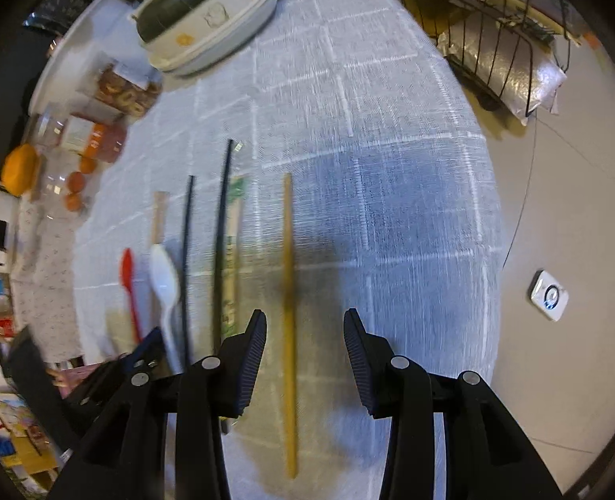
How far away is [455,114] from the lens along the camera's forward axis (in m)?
0.117

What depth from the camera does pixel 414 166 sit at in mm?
128

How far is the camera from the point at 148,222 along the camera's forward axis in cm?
20.7

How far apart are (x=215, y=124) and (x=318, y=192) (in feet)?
0.390

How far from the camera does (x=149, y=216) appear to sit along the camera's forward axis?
208 mm

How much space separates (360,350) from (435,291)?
0.060 metres

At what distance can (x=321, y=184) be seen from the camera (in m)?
0.147

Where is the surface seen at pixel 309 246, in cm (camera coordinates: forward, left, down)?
(14.8, -0.1, -0.2)

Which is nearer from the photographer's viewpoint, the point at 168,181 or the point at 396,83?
the point at 396,83

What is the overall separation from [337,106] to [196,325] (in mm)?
196

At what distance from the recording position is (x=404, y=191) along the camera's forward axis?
0.425ft

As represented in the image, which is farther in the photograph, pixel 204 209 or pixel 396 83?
pixel 204 209

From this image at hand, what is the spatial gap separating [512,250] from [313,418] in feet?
1.273

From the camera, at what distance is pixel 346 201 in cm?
14.1

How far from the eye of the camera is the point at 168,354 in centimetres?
18.0

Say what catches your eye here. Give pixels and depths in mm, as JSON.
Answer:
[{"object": "tan chopstick", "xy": [288, 312], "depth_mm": 150}]

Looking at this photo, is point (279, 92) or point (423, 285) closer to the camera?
point (423, 285)

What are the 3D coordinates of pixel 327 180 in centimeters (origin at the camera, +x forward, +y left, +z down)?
(14.6, -1.2, -4.3)
